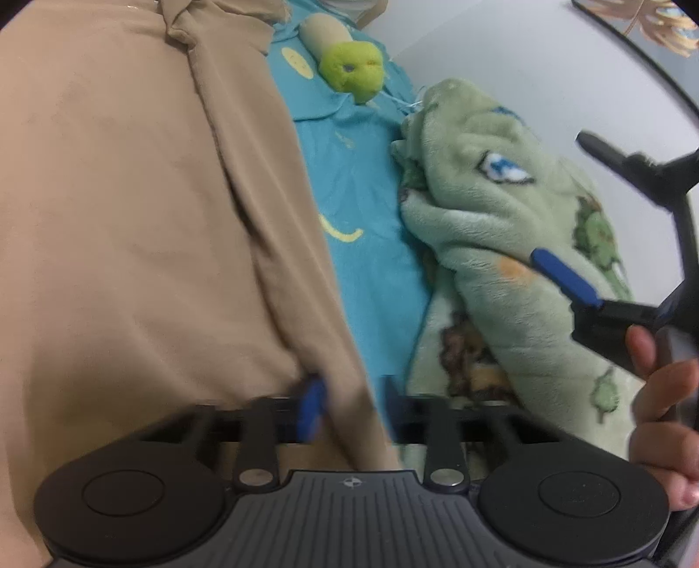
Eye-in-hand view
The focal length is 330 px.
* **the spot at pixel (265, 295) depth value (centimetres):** 16
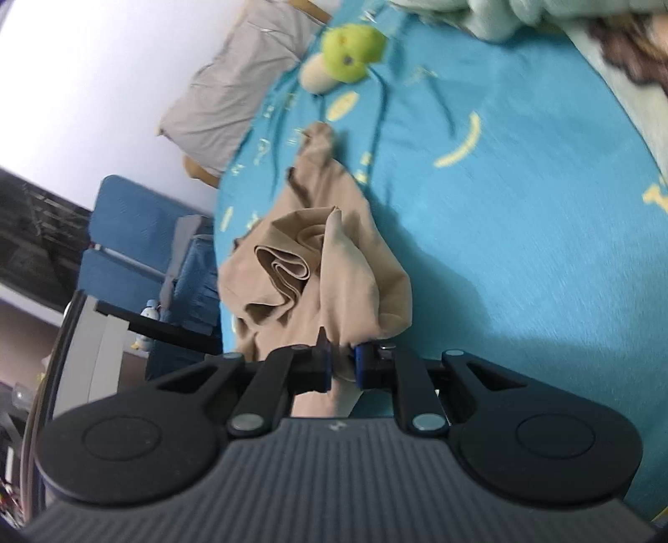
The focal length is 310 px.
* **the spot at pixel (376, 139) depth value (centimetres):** 34
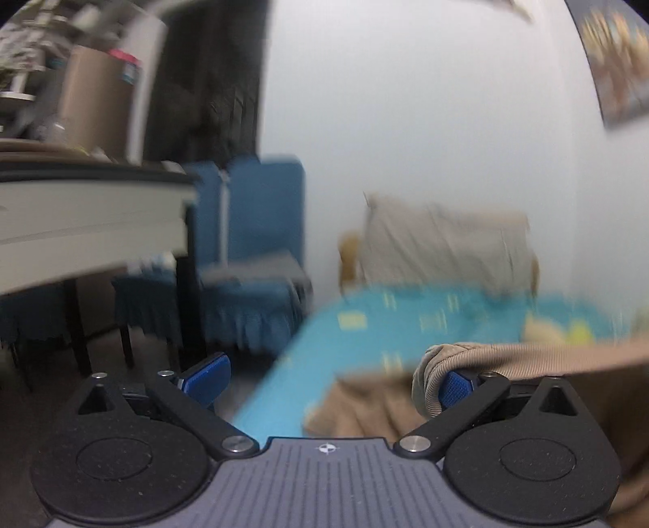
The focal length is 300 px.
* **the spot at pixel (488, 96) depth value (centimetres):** 105
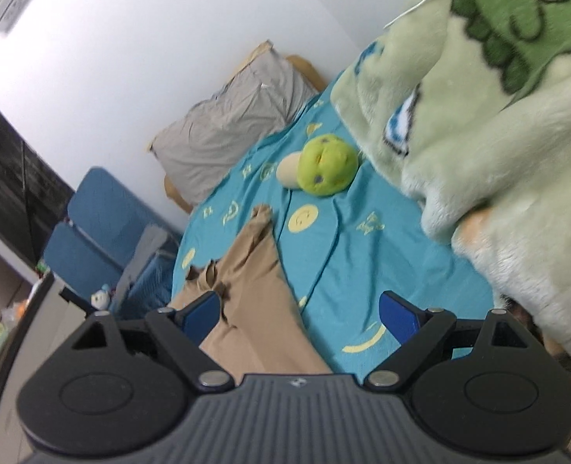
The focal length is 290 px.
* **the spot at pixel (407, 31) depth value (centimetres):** 22
